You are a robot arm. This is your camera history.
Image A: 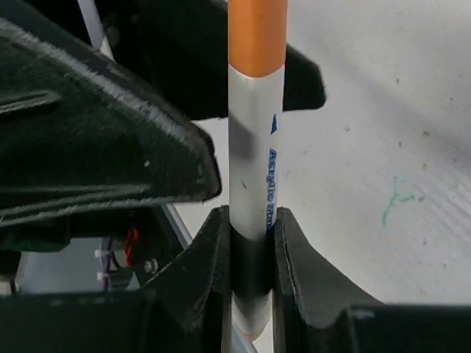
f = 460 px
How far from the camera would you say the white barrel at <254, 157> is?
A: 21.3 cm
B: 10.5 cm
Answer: B
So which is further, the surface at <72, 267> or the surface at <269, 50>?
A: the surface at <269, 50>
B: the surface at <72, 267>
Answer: B
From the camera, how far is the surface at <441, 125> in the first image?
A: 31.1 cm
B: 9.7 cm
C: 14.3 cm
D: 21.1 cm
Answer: D
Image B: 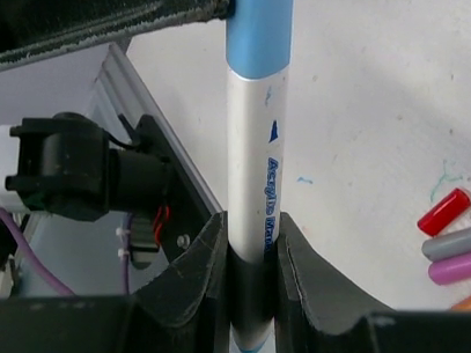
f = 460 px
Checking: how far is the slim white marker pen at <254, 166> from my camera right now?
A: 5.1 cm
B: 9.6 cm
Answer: B
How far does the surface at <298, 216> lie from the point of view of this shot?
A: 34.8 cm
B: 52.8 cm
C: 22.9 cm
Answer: A
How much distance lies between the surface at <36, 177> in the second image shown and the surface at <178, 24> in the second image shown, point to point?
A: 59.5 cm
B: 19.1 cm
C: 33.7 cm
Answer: C
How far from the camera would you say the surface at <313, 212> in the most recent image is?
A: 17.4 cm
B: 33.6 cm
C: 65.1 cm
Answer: B
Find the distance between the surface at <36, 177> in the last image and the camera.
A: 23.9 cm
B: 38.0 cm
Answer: B
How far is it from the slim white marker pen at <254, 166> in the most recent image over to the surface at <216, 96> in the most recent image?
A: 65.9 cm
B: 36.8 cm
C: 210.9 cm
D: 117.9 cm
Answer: B
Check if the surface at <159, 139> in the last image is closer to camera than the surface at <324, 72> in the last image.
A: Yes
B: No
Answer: B
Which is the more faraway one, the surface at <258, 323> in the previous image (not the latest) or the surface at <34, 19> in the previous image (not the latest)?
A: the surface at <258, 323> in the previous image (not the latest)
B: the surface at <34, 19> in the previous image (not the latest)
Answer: A
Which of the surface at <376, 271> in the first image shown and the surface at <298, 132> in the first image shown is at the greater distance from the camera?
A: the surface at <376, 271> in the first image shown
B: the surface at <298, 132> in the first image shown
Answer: B
